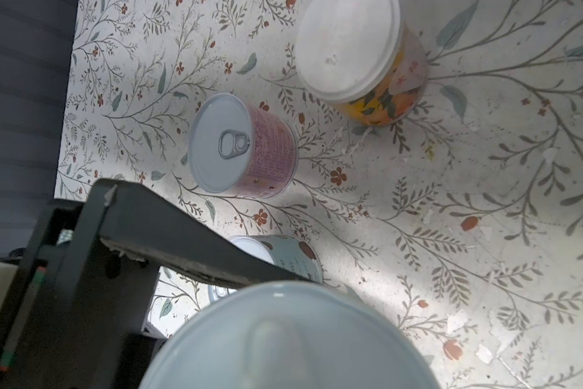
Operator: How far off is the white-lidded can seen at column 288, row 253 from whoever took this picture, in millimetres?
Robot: 253 mm.
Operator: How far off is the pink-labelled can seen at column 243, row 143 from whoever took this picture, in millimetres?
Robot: 250 mm.
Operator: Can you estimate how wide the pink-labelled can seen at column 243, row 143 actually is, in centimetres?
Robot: 9.2 cm.
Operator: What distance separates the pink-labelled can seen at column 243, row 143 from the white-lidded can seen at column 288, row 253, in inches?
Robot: 3.4 in.
